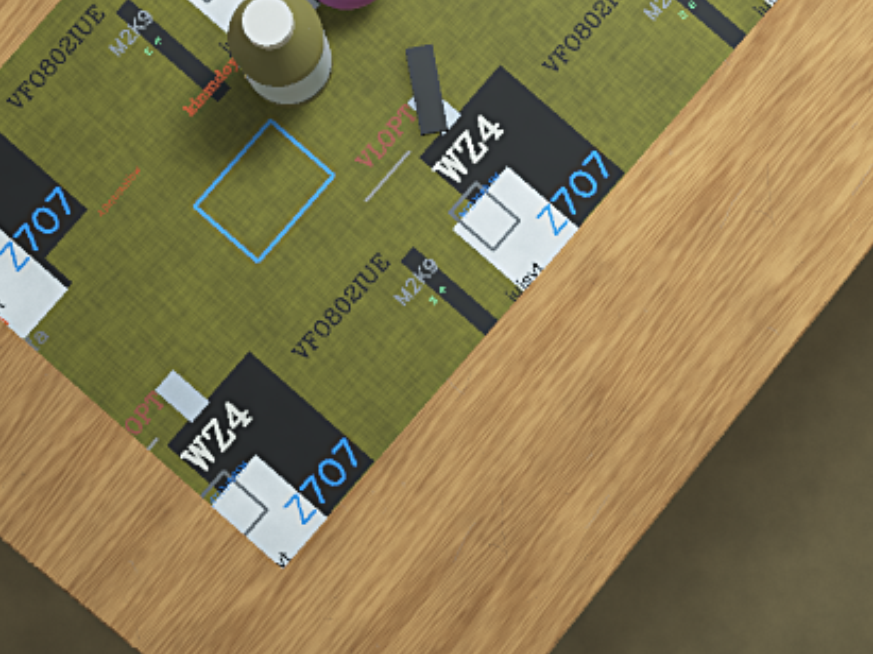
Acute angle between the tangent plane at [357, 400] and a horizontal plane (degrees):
0°
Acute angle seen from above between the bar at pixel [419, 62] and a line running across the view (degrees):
80°
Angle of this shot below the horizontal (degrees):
90°
